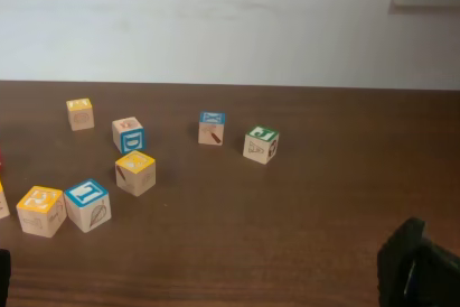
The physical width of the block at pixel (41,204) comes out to 4 centimetres.
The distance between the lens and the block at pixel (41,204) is 32 centimetres.
